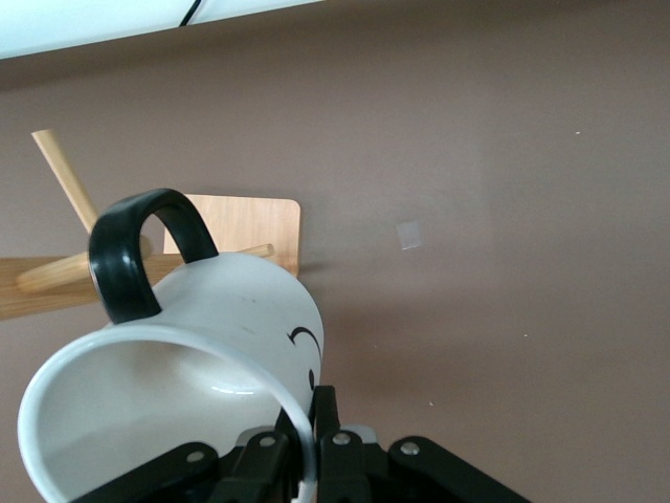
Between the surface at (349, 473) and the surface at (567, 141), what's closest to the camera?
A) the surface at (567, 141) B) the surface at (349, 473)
B) the surface at (349, 473)
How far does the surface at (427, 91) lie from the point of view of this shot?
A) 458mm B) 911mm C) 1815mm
A) 458mm
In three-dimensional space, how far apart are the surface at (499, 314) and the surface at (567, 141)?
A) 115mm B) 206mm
B) 206mm
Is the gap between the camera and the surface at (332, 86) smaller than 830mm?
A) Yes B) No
A) Yes
